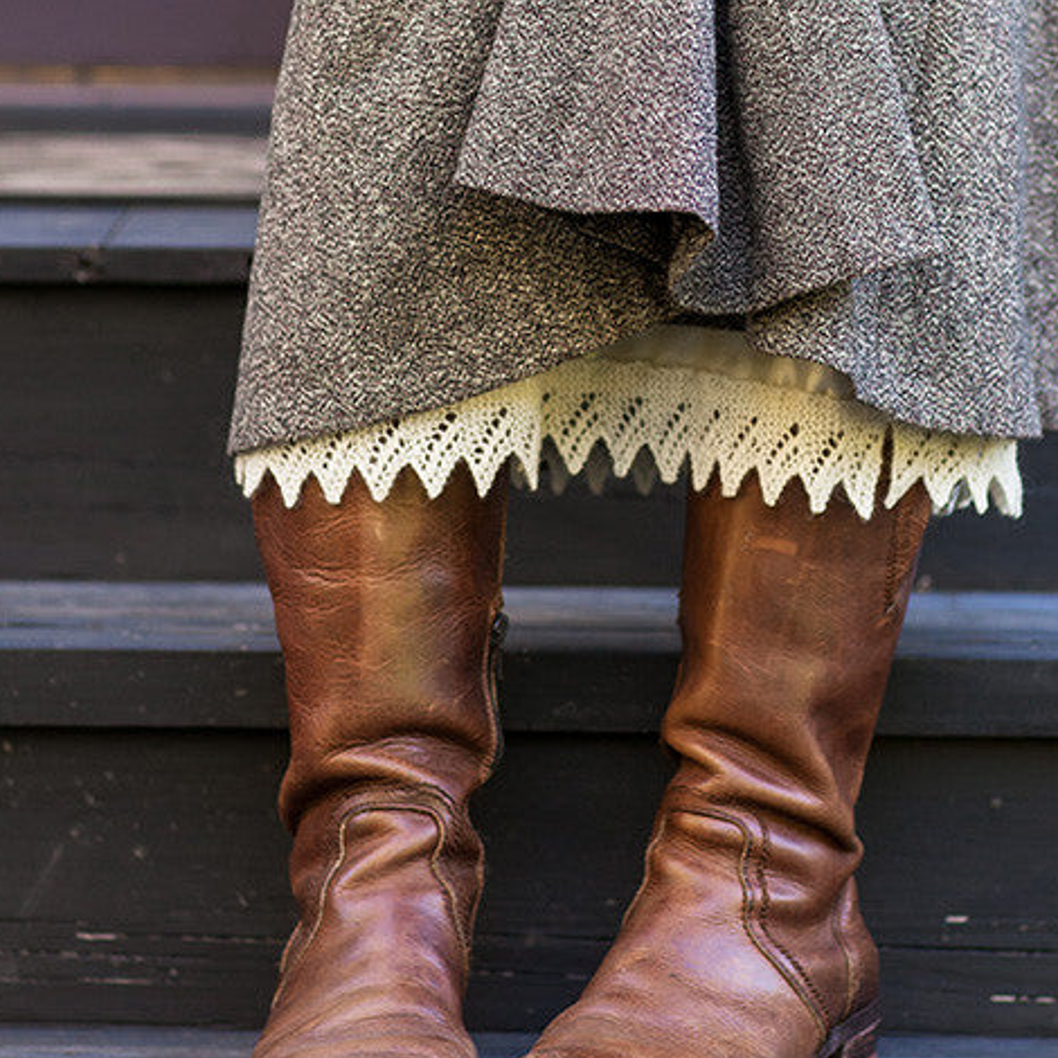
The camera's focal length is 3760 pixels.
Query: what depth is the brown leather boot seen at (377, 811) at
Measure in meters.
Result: roughly 1.59 metres
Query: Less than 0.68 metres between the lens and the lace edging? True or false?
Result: false
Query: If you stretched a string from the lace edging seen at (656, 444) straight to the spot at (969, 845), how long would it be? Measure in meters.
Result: roughly 0.27 metres
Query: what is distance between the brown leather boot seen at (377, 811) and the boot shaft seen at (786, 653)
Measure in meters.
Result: roughly 0.19 metres
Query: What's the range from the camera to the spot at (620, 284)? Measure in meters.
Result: roughly 1.58 metres
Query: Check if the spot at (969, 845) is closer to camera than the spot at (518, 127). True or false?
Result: false
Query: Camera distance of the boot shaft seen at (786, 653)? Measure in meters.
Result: roughly 1.61 metres
